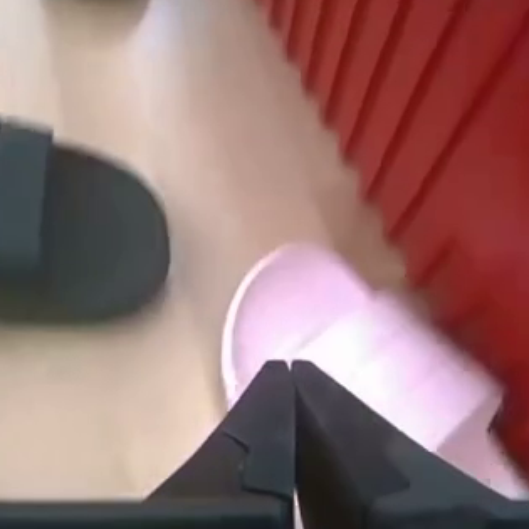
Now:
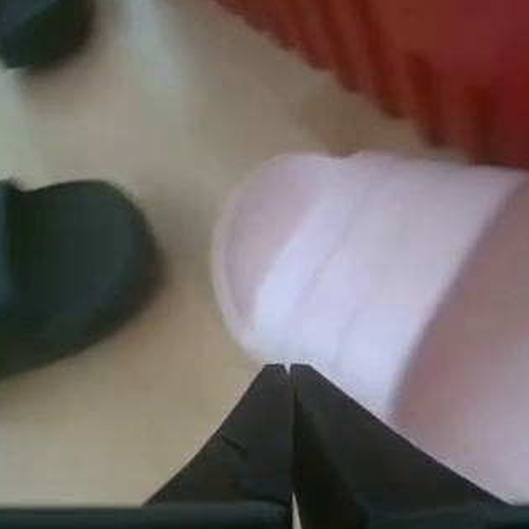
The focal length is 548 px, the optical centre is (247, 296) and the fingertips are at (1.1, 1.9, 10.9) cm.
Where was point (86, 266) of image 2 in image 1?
[107, 259]
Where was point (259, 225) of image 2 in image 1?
[276, 305]
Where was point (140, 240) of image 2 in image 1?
[164, 259]
